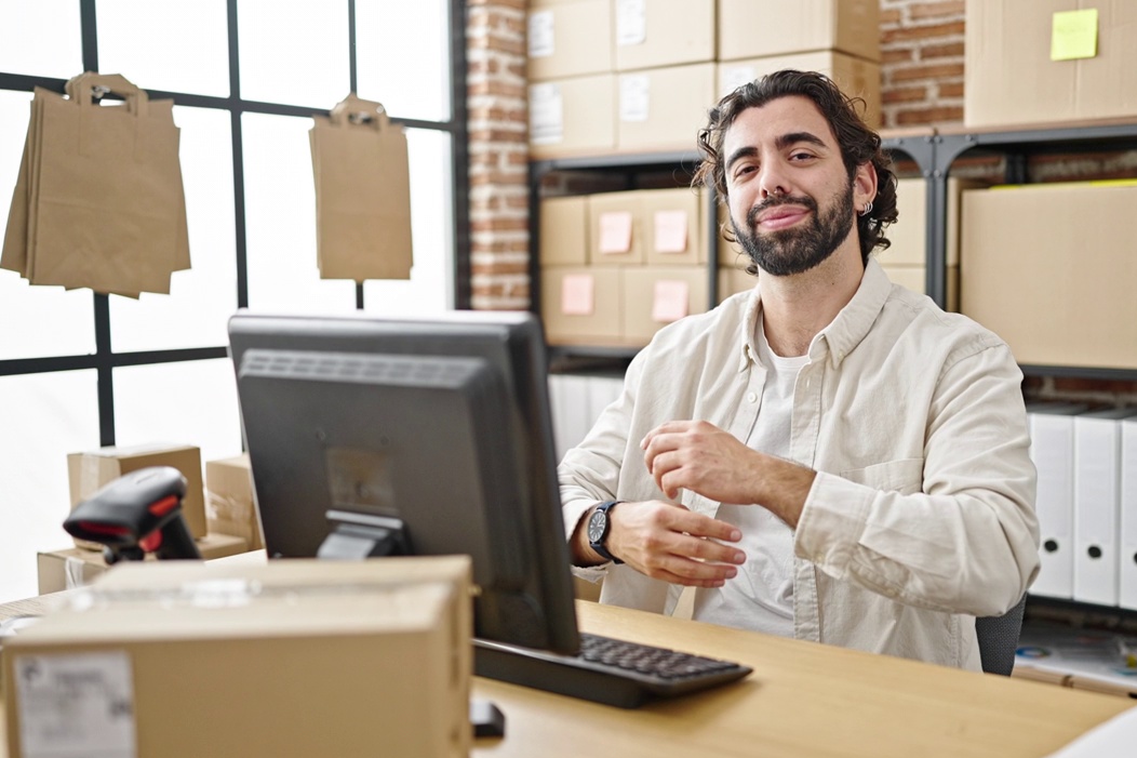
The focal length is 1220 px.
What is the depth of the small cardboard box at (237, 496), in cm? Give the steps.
Edge pixels: (232, 457), (248, 550)
Physical size ≈ 20.3 cm
Size in the image = √((248 - 232)² + (550 - 457)²) = 94 px
Distance from the camera = focal length · physical size / size in the image = 1220 · 20.3 / 94 = 263.5 cm
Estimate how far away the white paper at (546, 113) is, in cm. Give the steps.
Edge pixels: (545, 83), (547, 144)
Physical size ≈ 17.7 cm
Size in the image = √((547 - 545)² + (144 - 83)²) = 61 px
Distance from the camera = focal length · physical size / size in the image = 1220 · 17.7 / 61 = 354.0 cm
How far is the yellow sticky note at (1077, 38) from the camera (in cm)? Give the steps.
Edge pixels: (1074, 9), (1074, 59)
Physical size ≈ 10.9 cm
Size in the image = 59 - 9 = 50 px
Distance from the camera = focal length · physical size / size in the image = 1220 · 10.9 / 50 = 266.0 cm
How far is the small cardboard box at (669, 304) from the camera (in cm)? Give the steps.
Edge pixels: (621, 306), (707, 306)
Physical size ≈ 23.3 cm
Size in the image = 707 - 621 = 86 px
Distance from the camera = focal length · physical size / size in the image = 1220 · 23.3 / 86 = 330.5 cm
